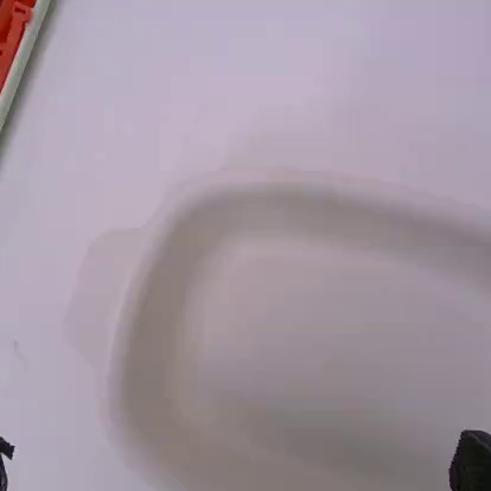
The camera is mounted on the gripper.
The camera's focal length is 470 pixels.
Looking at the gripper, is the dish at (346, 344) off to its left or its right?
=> Right
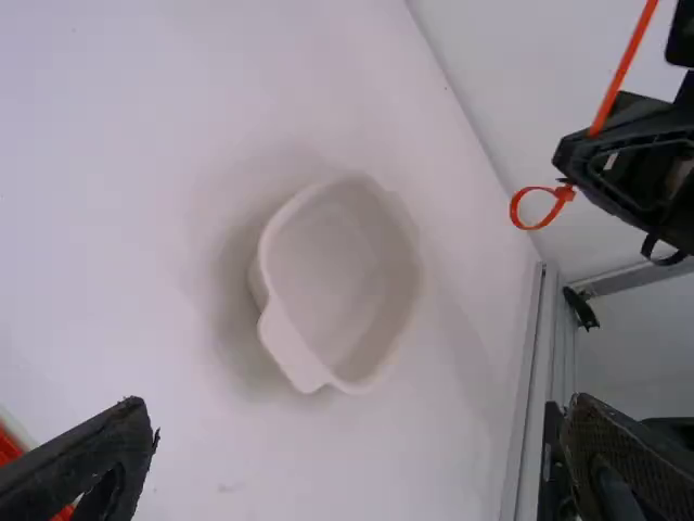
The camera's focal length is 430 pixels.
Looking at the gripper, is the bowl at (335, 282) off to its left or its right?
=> Left
